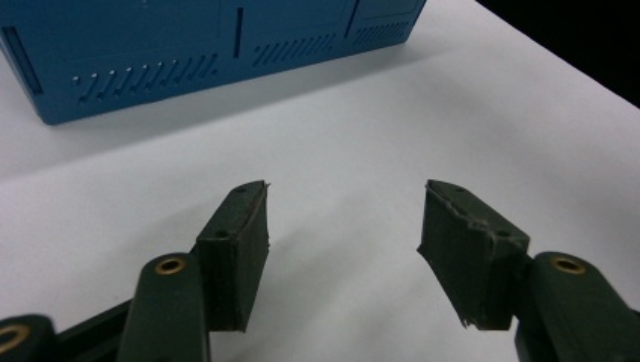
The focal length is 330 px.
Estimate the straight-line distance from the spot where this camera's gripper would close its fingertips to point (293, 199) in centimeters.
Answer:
3.5

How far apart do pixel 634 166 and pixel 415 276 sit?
238 millimetres

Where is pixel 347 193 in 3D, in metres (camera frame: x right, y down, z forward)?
(0.013, 0.006, 0.152)

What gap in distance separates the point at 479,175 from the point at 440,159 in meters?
0.025

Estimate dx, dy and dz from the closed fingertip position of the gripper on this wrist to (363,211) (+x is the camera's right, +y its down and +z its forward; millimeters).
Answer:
(10, 6, 34)

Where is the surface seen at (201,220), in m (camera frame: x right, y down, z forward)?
(-0.045, 0.015, 0.124)

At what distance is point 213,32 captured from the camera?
0.487ft

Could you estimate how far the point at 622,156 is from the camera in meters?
0.255

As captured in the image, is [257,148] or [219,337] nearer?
[219,337]

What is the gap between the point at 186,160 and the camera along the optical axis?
0.139m

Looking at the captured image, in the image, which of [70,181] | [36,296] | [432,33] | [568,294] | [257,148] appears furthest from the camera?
[432,33]

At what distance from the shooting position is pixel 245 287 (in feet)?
0.240

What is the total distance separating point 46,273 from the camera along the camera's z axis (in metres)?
0.099

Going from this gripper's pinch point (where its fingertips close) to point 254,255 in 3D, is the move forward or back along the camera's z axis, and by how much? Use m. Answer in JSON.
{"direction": "back", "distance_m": 0.033}

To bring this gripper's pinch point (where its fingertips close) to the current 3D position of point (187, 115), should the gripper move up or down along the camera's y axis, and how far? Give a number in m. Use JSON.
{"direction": "up", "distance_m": 0.039}

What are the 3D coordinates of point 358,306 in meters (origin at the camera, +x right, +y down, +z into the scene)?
(0.014, 0.046, 0.120)

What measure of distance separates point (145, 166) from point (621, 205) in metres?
0.278

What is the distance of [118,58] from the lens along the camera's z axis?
129 mm

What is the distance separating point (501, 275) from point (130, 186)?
125 mm

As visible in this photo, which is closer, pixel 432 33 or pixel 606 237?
pixel 606 237

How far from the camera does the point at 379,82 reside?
22.2 centimetres

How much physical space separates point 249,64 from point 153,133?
0.064 m

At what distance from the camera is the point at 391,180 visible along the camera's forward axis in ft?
0.545

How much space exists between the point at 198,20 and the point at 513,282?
148 millimetres

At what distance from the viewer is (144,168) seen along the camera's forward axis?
0.429 feet

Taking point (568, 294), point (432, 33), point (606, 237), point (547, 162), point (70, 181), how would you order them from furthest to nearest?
point (432, 33)
point (547, 162)
point (606, 237)
point (70, 181)
point (568, 294)
